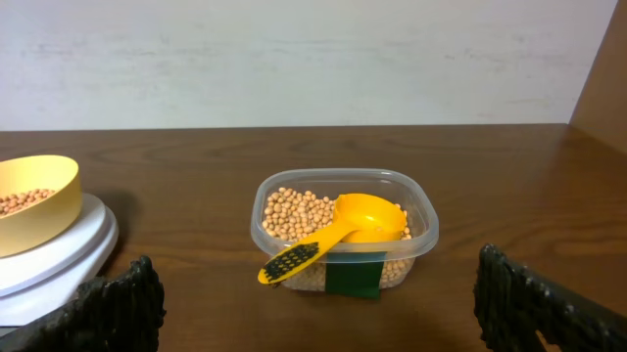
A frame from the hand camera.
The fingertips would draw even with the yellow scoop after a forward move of 0.159 m.
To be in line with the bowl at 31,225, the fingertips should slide 0.233 m to the left.
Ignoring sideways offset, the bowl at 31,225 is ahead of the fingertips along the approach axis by 0.147 m.
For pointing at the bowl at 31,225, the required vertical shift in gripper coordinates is down.
